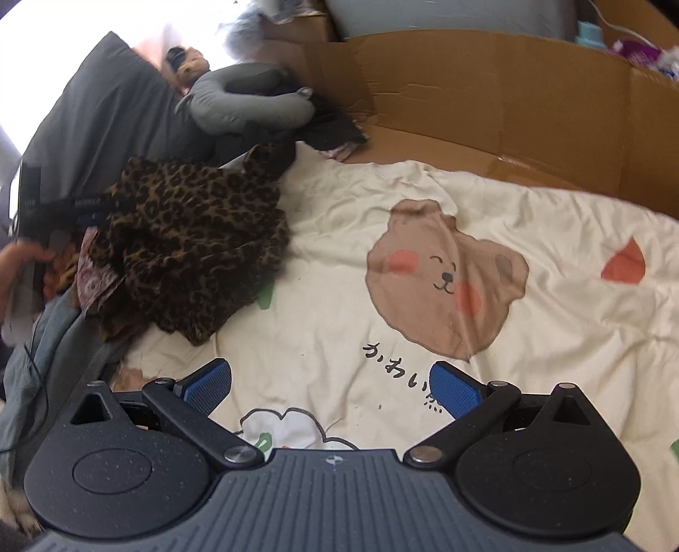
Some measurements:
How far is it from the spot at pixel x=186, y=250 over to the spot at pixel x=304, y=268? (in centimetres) 15.7 centimetres
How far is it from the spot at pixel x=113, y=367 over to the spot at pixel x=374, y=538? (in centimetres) 57.3 centimetres
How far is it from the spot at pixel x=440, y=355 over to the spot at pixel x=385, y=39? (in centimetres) 53.7 centimetres
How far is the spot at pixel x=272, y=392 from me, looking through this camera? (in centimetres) 32.6 centimetres
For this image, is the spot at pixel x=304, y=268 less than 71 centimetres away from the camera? Yes
